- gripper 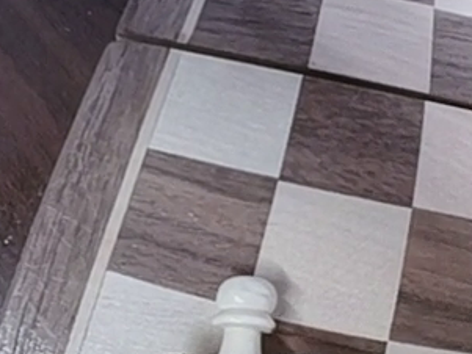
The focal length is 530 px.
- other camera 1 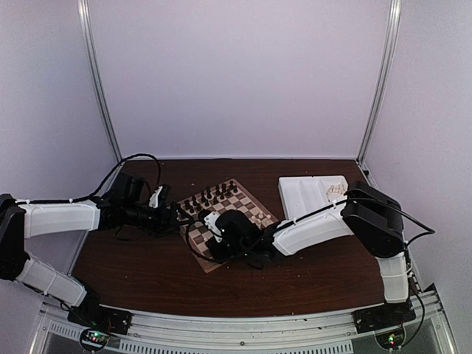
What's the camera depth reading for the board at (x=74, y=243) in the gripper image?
11.4 cm
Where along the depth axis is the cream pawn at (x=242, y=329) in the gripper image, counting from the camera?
9.7 cm
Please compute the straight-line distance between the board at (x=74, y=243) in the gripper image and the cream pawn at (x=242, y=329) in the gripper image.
4.3 cm
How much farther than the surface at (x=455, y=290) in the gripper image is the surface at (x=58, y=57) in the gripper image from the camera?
5.5 cm
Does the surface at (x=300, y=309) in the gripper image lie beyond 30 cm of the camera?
no
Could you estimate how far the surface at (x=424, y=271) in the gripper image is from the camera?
10.9 cm
